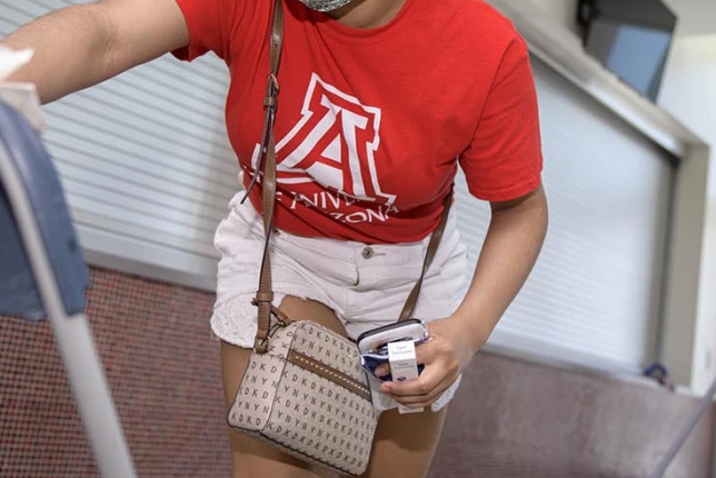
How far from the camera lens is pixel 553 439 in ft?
16.7

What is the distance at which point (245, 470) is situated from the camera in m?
1.36

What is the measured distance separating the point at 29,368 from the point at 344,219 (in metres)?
1.56

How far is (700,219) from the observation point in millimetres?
6654

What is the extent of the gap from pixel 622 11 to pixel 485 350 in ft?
6.62

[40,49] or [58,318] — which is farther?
[40,49]

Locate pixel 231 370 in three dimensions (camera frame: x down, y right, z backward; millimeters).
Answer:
(179, -172, -1390)

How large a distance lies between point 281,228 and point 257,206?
0.05 meters

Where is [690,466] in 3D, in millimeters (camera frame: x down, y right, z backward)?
(1423, 2090, -6345)

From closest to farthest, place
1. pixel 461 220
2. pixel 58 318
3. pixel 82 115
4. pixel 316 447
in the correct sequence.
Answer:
pixel 58 318 → pixel 316 447 → pixel 82 115 → pixel 461 220

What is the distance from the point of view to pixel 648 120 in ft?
20.4

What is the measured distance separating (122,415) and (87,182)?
680mm

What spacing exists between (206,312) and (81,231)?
19.2 inches

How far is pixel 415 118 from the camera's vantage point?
52.3 inches

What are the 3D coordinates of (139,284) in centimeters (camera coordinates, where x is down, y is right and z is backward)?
(13, -64, -295)

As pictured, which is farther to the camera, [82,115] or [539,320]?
[539,320]

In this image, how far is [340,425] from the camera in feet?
4.15

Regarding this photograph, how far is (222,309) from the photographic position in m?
1.39

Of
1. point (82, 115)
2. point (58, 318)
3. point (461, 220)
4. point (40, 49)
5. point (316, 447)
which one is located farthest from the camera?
point (461, 220)

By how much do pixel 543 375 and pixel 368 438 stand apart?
149 inches

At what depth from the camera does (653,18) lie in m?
5.41

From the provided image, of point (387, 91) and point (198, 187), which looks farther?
point (198, 187)

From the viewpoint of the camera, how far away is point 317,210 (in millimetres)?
1409
